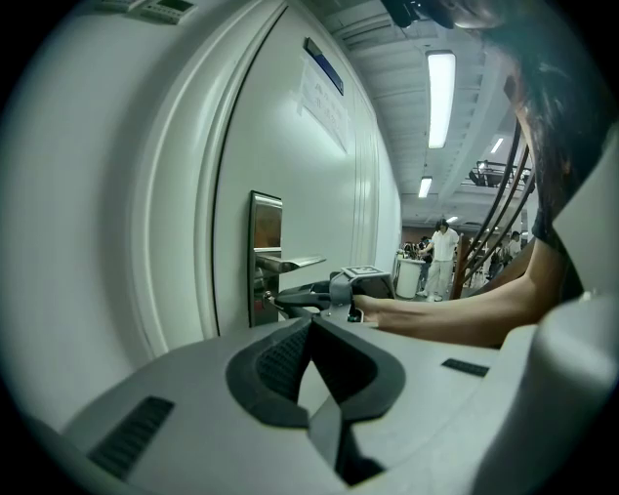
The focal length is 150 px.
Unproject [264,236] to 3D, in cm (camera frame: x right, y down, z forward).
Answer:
(-8.2, -1.9, 25.8)

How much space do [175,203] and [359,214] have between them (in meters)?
0.695

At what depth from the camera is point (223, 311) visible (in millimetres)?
214

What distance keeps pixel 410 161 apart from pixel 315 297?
296.4cm

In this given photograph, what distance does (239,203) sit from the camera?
0.735ft

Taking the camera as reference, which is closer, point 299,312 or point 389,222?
point 299,312

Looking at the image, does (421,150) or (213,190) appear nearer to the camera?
(213,190)

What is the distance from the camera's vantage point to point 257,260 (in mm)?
250

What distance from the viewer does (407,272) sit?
254.8 cm

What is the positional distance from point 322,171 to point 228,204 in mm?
301

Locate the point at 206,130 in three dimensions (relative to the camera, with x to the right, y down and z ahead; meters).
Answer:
(-0.148, -0.169, 0.152)

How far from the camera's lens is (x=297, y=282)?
1.186 feet

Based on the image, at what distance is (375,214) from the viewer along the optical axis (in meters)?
0.918

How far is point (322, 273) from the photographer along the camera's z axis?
45.6 cm

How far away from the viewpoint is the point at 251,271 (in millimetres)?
246

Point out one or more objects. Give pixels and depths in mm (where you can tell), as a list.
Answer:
- corridor [440, 246]
- plate [266, 255]: 265 mm

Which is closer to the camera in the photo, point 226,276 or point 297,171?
point 226,276

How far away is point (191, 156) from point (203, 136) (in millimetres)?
38
